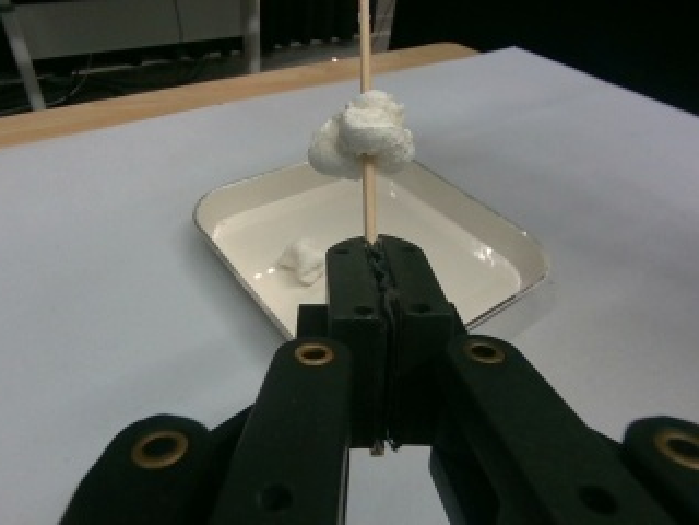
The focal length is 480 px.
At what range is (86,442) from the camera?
0.558 ft

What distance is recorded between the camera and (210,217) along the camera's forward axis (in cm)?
26.2

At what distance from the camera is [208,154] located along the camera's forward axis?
33.2 centimetres

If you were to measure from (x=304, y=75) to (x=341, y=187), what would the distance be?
0.229 metres

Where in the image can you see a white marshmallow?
(361, 136)

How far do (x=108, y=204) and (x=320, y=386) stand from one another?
0.857 ft

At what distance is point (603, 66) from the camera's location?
35.95 inches

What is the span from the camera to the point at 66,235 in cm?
25.3

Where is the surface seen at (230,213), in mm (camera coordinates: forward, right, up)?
(275, -70, 29)

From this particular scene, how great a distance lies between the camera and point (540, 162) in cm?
37.0

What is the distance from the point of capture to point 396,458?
7.10 inches

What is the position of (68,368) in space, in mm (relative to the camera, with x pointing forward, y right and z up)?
(192, -118, -44)

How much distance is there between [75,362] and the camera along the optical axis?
195 mm

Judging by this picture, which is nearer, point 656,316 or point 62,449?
point 62,449

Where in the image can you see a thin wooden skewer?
(365,165)

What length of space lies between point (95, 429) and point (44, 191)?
6.95 inches

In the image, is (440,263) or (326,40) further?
(326,40)

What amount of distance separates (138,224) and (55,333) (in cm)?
8.3

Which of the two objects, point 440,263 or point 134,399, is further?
point 440,263
